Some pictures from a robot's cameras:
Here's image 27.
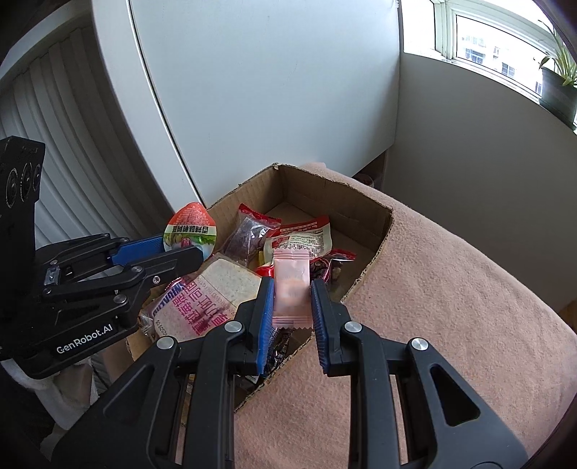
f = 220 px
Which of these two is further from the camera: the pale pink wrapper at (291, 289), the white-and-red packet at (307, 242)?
the white-and-red packet
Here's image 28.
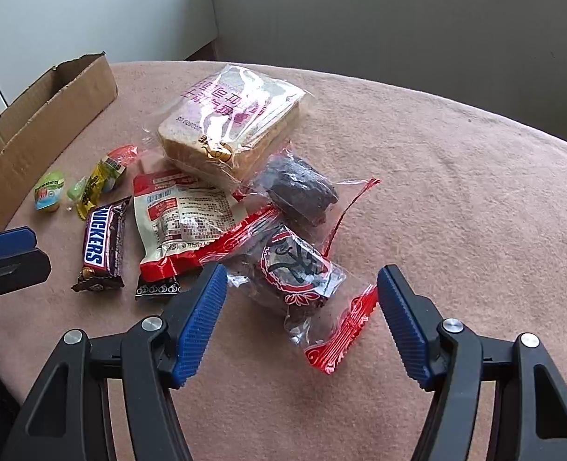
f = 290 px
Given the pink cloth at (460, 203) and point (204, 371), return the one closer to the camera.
point (204, 371)
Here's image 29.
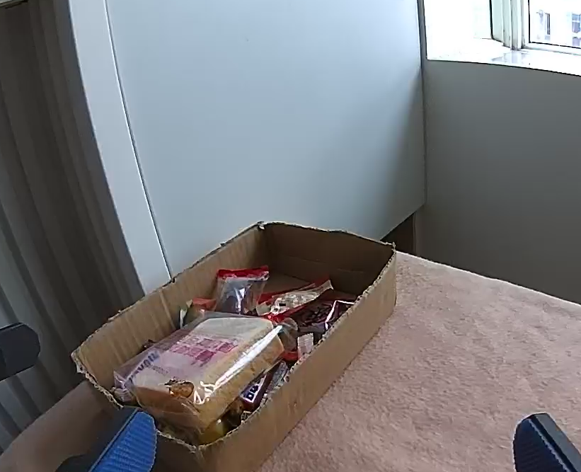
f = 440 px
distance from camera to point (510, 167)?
~75.1 cm
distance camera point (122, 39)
~35.3 cm
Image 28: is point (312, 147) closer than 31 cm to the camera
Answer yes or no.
yes
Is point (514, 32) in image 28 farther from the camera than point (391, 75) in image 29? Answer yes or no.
no
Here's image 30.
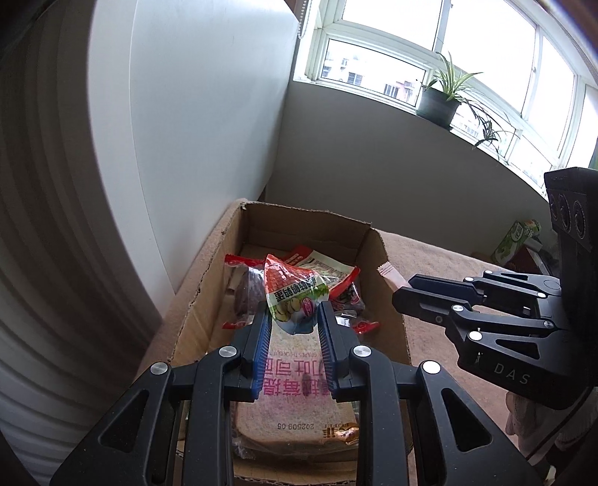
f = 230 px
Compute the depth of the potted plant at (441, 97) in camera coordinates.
~49.5 cm
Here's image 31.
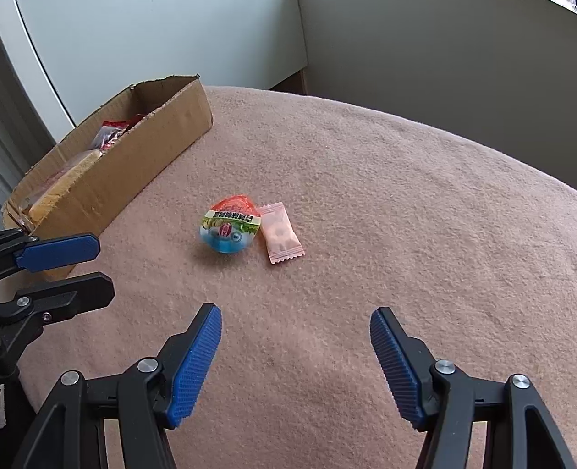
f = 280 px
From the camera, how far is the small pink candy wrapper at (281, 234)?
~18.6 cm
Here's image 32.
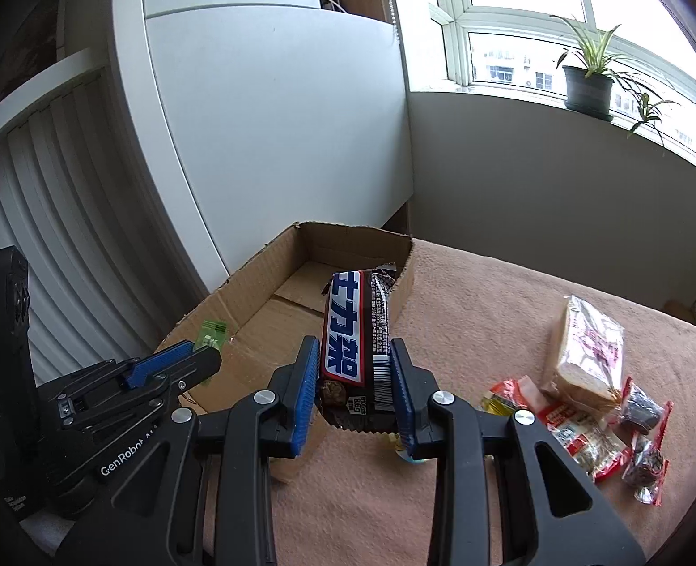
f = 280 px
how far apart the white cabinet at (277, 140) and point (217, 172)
~10.6 cm
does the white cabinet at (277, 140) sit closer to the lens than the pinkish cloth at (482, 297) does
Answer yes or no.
no
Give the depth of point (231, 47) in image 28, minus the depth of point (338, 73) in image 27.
38.6 cm
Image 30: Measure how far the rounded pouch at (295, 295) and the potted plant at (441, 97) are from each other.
~77.5 cm
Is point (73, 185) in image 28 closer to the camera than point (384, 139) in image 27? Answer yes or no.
yes
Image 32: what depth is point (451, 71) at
~96.3 cm
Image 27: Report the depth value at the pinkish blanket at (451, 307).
~17.6 cm
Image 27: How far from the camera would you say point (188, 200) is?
~26.3 cm
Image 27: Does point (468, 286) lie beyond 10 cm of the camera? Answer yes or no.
yes
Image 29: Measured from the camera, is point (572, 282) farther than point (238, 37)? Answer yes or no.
yes
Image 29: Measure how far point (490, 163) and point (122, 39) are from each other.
~68.7 cm
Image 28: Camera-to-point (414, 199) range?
~17.9 cm
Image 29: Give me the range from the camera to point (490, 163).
~77.7 cm
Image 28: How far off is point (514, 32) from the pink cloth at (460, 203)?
~59.9 cm
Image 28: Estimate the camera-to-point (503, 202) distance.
~16.8 cm
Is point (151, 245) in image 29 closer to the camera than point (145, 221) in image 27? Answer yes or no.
no
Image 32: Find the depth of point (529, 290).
~27.7 cm
